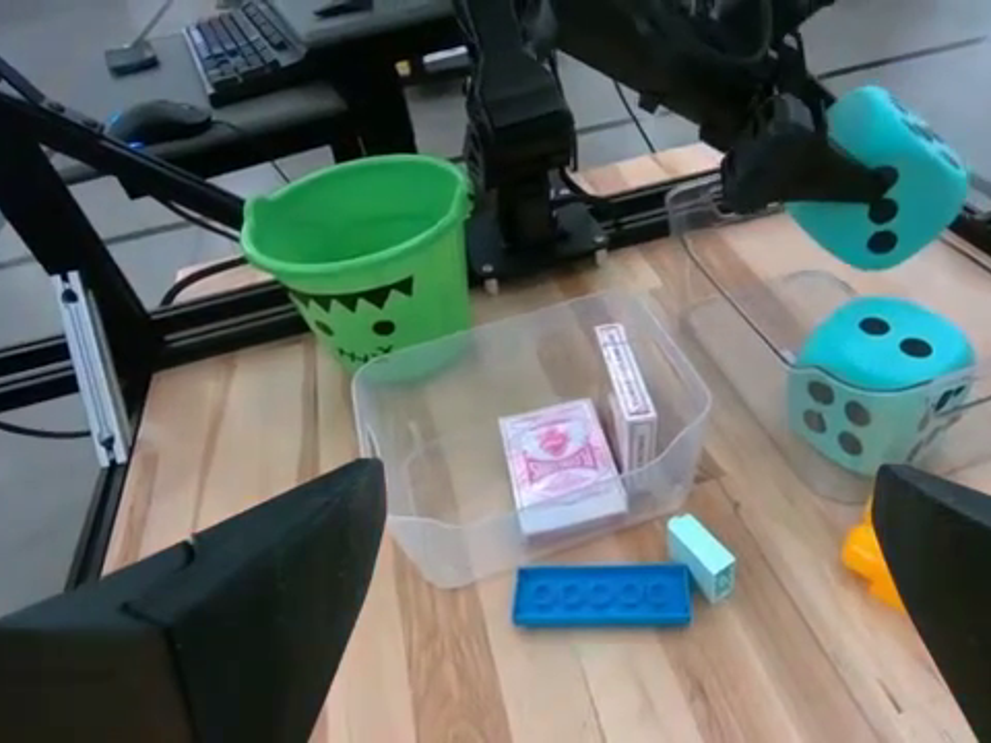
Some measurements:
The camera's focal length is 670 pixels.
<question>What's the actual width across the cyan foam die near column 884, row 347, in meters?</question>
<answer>0.089 m</answer>
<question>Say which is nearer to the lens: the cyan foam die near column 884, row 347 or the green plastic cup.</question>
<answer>the cyan foam die</answer>
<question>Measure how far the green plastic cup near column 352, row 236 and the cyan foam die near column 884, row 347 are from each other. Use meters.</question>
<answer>0.420 m</answer>
